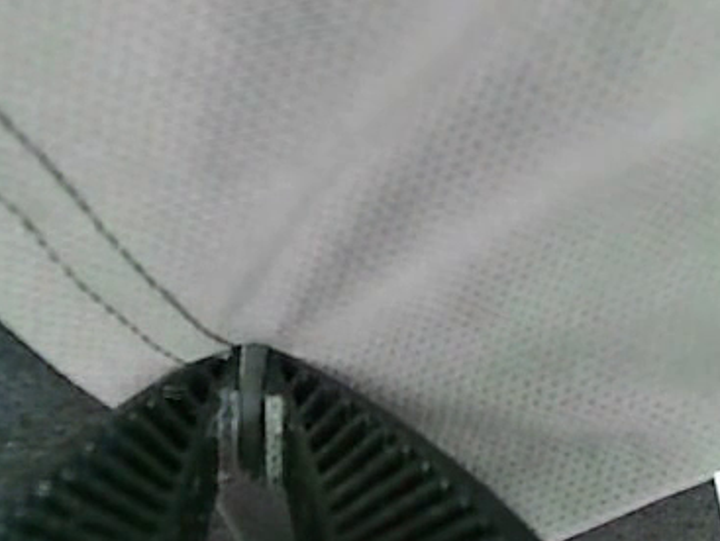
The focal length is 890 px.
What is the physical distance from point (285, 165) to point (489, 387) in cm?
7.1

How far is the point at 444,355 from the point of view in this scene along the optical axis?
0.165 meters

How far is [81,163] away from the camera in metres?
0.141

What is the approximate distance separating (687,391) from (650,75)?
0.067 metres

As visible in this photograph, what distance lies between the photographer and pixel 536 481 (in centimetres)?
17.6

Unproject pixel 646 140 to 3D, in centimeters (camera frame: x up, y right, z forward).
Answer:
(2.2, 4.8, 15.1)

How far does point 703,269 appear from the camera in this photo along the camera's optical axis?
0.164 m

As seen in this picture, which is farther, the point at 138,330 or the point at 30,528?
the point at 138,330

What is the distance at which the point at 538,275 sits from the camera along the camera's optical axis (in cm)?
15.8

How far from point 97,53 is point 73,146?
0.053 ft

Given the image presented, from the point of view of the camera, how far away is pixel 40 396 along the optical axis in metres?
0.141

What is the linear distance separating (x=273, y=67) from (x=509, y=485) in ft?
0.333

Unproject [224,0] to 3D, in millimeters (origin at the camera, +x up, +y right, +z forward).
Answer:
(36, -18, 118)

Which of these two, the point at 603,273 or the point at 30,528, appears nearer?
the point at 30,528

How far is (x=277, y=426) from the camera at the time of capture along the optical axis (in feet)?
0.465

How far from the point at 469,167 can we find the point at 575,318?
50 mm

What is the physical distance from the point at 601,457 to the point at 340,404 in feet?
0.213

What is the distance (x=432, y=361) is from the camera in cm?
16.5

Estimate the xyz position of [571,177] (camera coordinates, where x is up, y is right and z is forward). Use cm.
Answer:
(1.6, 3.6, 15.1)

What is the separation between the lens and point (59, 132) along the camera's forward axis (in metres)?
0.138
